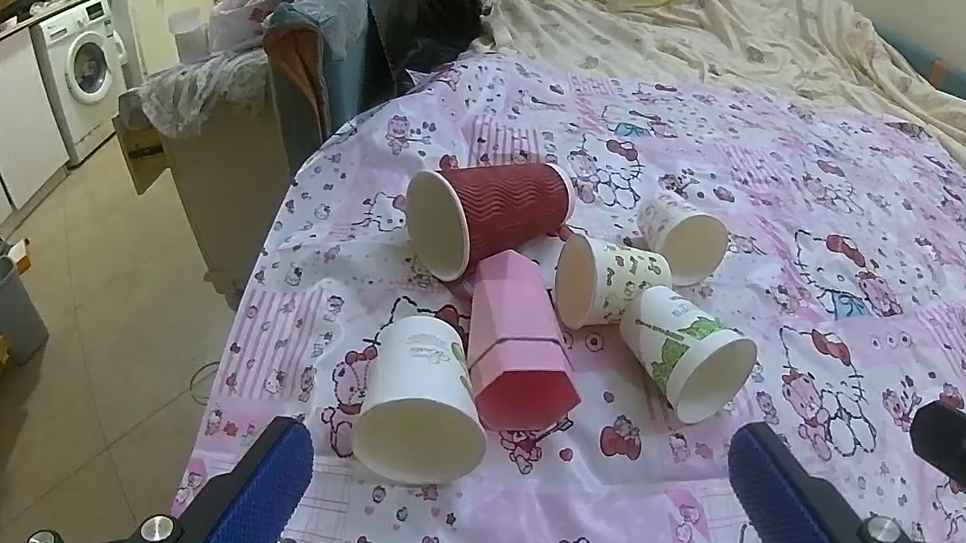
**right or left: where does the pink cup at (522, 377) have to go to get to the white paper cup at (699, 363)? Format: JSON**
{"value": "right"}

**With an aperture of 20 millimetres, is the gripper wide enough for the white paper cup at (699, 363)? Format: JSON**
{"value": false}

